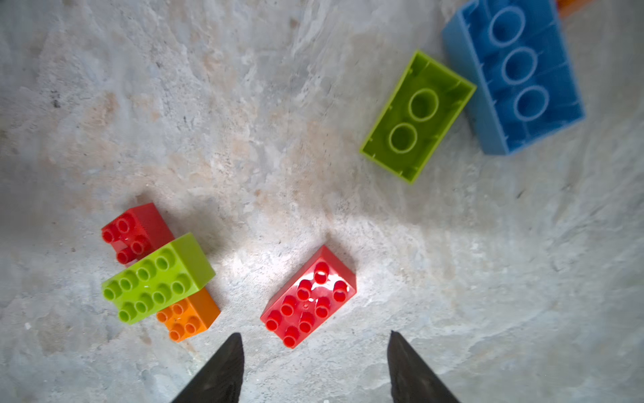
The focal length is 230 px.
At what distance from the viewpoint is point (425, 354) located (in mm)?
164

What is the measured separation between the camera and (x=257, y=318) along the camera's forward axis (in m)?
0.18

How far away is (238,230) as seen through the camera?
164 mm

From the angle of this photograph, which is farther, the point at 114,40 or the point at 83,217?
the point at 83,217

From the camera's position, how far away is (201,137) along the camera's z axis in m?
0.15

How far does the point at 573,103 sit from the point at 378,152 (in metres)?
0.08

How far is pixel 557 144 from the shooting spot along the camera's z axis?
12.1cm

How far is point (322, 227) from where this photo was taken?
0.15m

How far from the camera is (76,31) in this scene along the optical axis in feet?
0.50

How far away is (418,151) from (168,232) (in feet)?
0.59

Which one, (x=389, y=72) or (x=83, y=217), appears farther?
(x=83, y=217)

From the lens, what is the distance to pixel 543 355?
5.89 inches

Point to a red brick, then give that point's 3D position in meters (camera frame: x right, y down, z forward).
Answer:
[308, 296], at (-0.002, 0.048, 0.140)

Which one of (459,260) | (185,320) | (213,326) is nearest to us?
(459,260)

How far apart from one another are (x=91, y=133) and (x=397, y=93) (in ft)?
0.70

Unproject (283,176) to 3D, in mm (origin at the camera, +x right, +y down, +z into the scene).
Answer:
(-19, -23, 148)

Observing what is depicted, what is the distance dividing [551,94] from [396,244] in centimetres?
9.8

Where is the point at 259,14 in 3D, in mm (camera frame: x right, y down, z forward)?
(-30, -106, 129)
